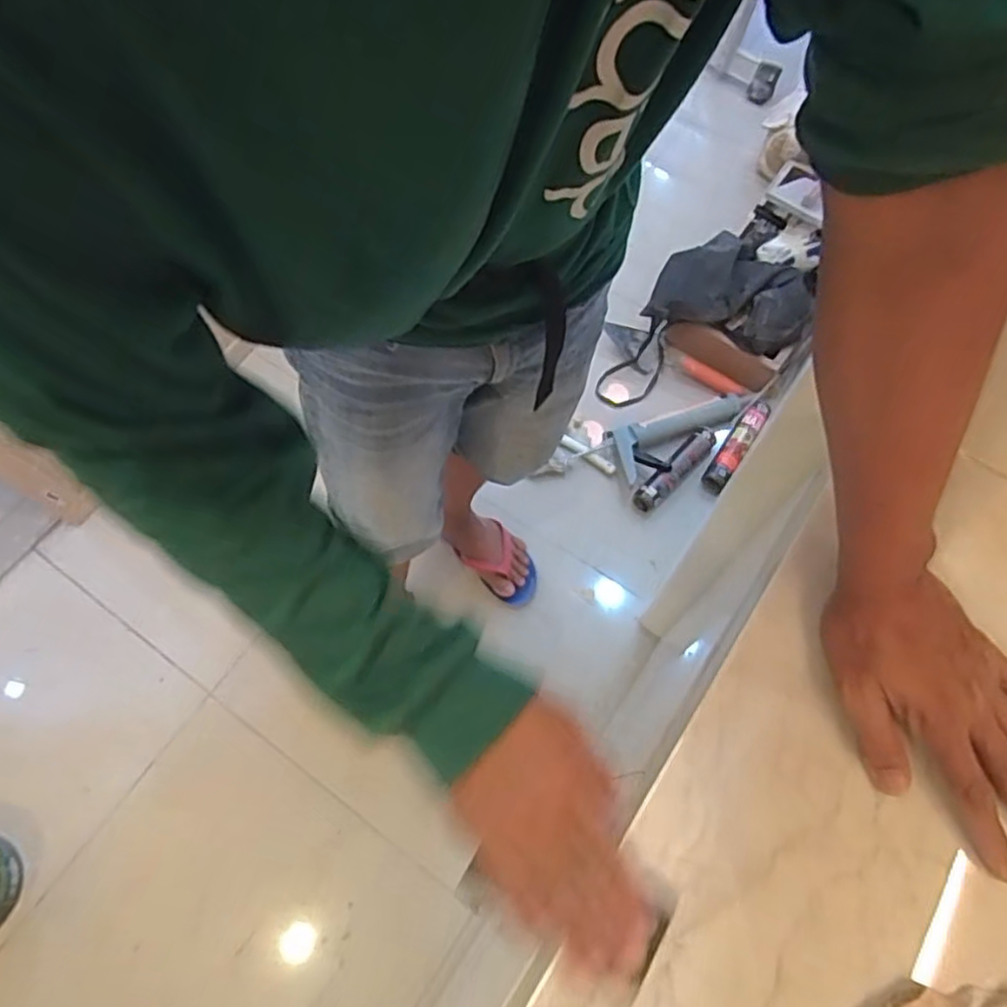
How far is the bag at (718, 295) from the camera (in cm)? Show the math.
Edges: (660, 271), (810, 319)
Physical size: about 32.3 cm
Size in the image = sqrt((810 - 660)^2 + (319 - 271)^2) = 157 px
Focal length: about 680 px
Depth = focal length * physical size / size in the image = 680 * 32.3 / 157 = 139.9 cm
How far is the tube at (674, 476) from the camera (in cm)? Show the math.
Edges: (635, 508), (713, 430)
Physical size: about 22.3 cm
Size in the image = sqrt((713 - 635)^2 + (508 - 430)^2) = 110 px
Depth = focal length * physical size / size in the image = 680 * 22.3 / 110 = 137.9 cm
